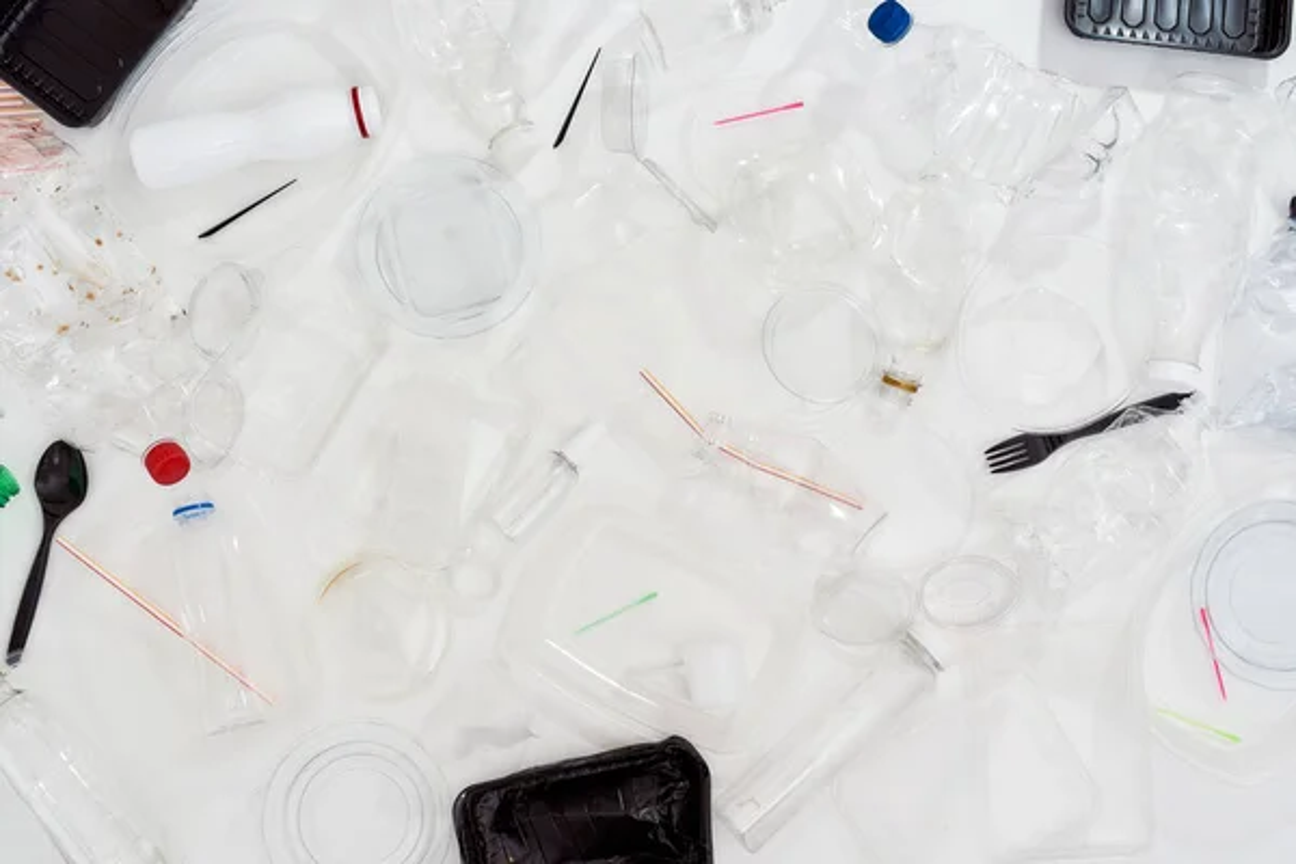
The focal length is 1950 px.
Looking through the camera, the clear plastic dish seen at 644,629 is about 1.45 m away.
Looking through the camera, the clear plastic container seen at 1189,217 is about 1.46 m away.
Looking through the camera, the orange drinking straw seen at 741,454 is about 1.44 m away.
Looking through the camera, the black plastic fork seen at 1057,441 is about 1.44 m away.
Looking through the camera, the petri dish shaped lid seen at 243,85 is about 1.44 m away.
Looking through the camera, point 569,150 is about 1.44 m away.
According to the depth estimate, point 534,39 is 1.43 m from the camera.
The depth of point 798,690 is 1.45 m.
